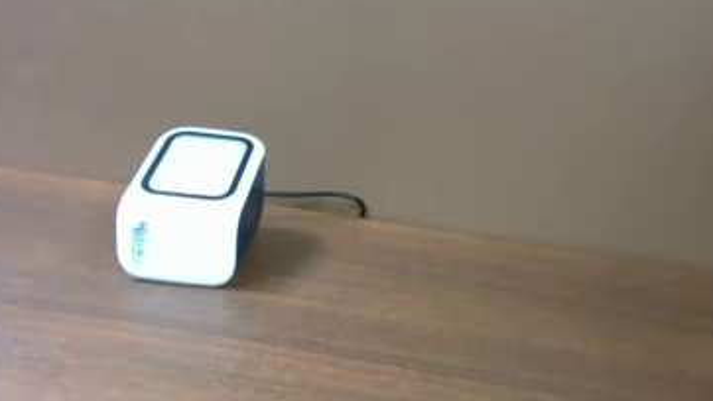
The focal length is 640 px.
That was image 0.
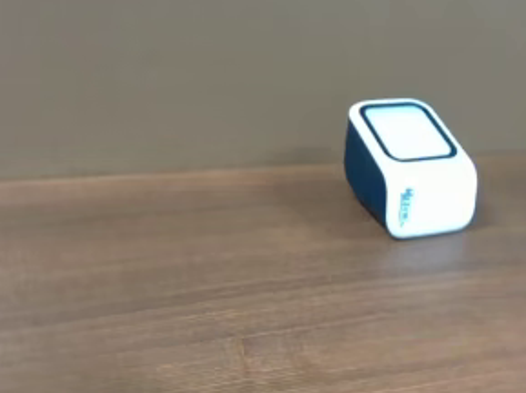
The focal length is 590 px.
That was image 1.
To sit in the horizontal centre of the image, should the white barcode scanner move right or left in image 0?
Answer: right
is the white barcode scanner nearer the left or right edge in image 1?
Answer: right
